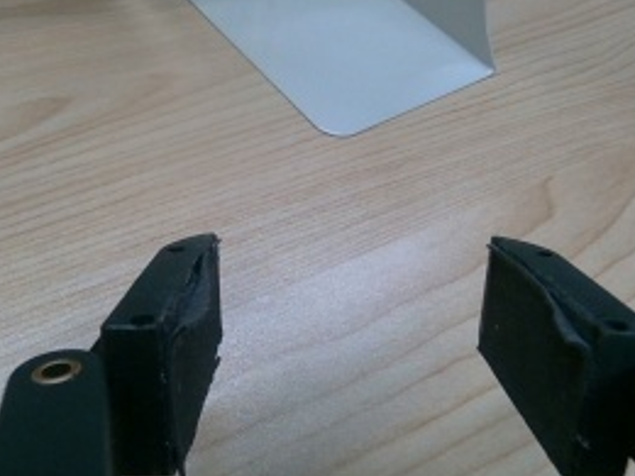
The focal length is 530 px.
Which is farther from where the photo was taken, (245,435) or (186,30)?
(186,30)

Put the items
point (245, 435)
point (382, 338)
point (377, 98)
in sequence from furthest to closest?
point (377, 98)
point (382, 338)
point (245, 435)

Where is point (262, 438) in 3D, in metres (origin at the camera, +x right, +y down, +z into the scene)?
(-0.013, 0.045, 0.118)

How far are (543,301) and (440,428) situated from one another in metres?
0.059

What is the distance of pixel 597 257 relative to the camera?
0.555 ft

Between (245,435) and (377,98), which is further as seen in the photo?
(377,98)

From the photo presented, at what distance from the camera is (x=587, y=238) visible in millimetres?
174

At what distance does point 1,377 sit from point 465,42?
0.203 meters

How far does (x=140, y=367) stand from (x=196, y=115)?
0.122m

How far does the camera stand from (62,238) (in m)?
0.140

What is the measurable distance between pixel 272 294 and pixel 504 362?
0.066 meters

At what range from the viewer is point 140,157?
16.1cm

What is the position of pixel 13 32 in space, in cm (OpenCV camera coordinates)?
(-10.9, -7.3, 18.6)

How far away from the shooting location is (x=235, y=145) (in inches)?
6.75

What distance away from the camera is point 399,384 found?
0.132 m

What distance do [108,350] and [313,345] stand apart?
7.1cm

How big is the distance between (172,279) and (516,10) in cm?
23.7

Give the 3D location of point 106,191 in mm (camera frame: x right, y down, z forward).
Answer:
(-61, -13, 152)

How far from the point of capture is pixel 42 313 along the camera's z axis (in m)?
0.127

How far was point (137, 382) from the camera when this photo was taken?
0.230 feet

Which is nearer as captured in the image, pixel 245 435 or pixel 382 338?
pixel 245 435

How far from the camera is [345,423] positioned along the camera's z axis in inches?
4.88

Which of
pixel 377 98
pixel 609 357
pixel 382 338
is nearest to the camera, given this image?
pixel 609 357
